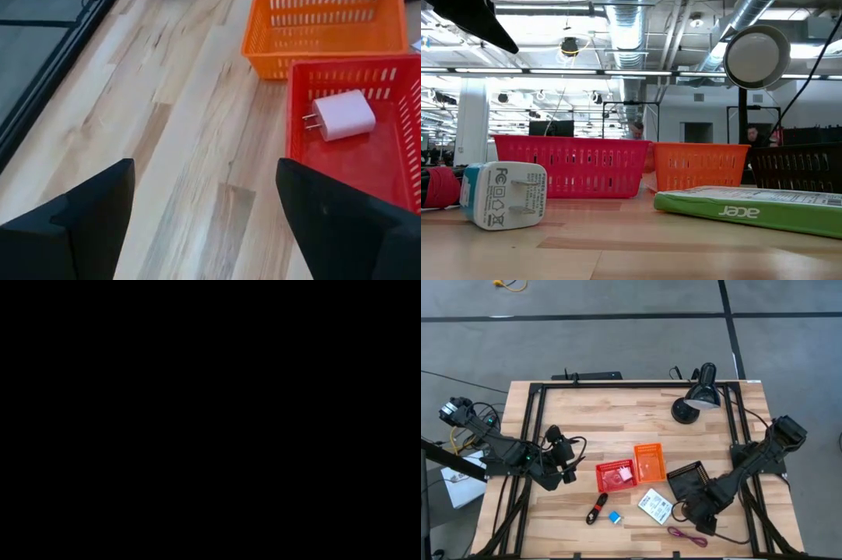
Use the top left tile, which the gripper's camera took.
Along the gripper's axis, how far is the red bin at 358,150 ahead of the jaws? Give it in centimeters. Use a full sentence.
Depth-wise, along the approach, the red bin at 358,150 lies in front of the fingers by 16.5 cm.
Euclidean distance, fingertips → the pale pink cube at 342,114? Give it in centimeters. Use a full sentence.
Measured from the fingertips, the pale pink cube at 342,114 is 22.8 cm away.
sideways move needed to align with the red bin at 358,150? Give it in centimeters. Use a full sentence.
Centering the tool tip on the red bin at 358,150 calls for a sideways translation of 16.6 cm right.
